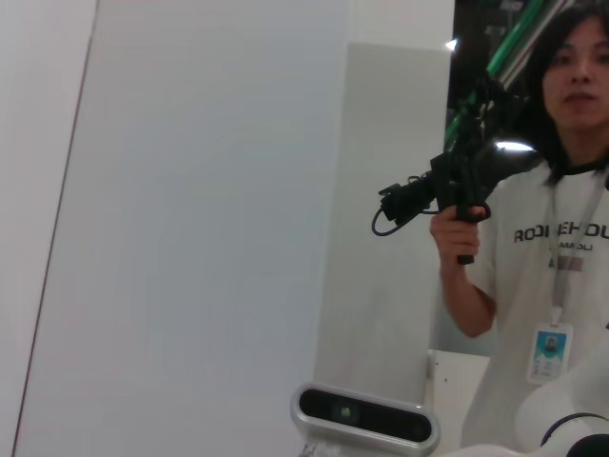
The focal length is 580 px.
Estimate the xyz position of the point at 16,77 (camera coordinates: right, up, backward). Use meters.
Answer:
(-0.333, 0.182, -0.692)

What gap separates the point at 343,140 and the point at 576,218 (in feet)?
3.26

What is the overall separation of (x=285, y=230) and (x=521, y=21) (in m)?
3.25

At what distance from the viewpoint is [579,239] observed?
3.208 feet

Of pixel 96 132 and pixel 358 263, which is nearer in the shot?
pixel 96 132

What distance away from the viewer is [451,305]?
102.3 cm

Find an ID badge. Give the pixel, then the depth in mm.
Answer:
[547, 351], 964 mm

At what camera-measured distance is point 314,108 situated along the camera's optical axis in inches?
34.02

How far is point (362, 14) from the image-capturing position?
77.69 inches

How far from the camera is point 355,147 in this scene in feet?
6.17

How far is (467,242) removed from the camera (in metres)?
0.87

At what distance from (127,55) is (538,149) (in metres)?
0.73

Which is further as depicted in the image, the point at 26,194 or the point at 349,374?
the point at 349,374

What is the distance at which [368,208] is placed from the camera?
1.84 m

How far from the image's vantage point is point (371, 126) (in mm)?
1891

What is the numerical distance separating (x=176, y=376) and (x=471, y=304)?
0.53m

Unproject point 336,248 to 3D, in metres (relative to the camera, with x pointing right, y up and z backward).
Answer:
(0.119, -0.053, -1.820)

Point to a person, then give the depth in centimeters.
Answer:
(547, 257), 100.2 centimeters

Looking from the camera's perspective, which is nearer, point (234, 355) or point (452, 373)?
point (234, 355)
